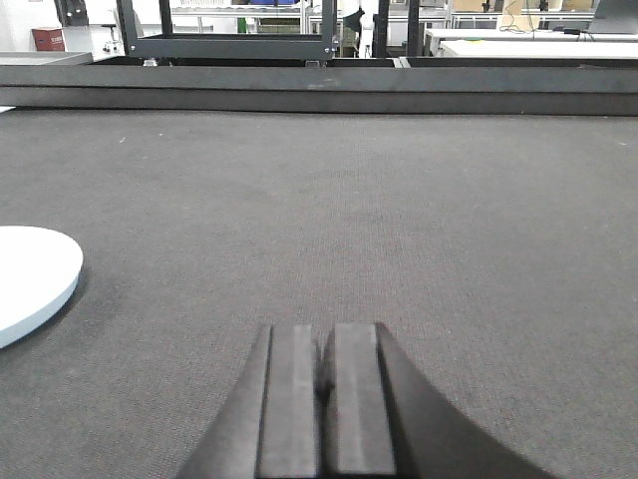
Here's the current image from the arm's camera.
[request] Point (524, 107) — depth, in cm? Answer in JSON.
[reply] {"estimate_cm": 92.5}
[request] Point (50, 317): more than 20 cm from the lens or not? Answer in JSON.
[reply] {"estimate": true}
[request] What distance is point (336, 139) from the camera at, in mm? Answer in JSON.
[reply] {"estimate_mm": 791}
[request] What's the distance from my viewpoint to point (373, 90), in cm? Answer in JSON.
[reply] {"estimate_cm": 93.0}
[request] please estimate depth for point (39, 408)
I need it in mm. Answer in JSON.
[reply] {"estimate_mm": 287}
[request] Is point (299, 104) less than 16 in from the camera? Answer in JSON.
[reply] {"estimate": false}
